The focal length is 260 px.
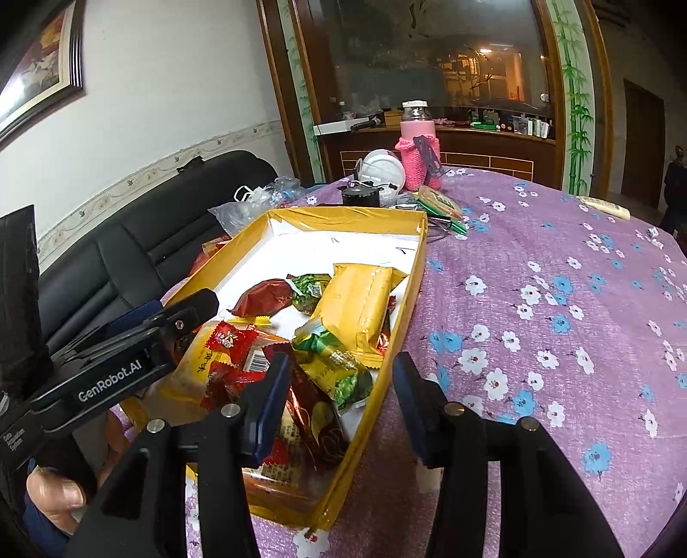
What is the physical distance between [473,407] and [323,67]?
166.8 cm

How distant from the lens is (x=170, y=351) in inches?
3.84

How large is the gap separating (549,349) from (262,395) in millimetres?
224

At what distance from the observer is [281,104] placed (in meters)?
1.292

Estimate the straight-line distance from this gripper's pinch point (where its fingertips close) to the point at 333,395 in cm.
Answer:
3.7

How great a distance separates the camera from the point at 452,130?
0.930 metres

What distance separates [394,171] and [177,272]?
93.6cm

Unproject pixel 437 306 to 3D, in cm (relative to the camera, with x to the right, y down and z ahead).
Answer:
(8.5, 1.5, 22.5)

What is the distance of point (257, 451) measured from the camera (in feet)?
0.203

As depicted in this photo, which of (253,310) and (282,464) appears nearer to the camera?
(282,464)

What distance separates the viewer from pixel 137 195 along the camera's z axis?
3.149 feet

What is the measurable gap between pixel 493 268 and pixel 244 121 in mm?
1720

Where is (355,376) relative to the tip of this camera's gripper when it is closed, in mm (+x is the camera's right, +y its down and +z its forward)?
(6, 12, 12)

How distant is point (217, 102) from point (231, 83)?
0.176 metres

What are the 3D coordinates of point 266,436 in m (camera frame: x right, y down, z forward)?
(-0.023, 0.045, 0.070)

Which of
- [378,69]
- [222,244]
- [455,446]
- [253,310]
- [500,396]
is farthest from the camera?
[378,69]

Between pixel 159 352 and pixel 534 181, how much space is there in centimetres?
128.1

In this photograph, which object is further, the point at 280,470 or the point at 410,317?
the point at 410,317

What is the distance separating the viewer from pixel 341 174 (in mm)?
1404

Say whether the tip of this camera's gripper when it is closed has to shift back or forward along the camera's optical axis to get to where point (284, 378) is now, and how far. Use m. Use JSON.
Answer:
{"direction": "back", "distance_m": 0.033}

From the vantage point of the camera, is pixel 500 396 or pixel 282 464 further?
pixel 500 396

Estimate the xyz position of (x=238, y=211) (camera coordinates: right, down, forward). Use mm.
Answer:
(-426, -320, 993)

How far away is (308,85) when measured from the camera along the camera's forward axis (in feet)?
3.713

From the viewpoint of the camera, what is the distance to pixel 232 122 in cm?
129.7

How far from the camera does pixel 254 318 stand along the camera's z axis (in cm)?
23.6

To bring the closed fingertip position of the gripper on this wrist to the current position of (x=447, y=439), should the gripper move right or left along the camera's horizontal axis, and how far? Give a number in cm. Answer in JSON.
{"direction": "right", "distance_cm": 3.2}

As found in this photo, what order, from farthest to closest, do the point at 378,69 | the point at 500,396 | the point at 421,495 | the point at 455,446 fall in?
the point at 378,69, the point at 500,396, the point at 421,495, the point at 455,446
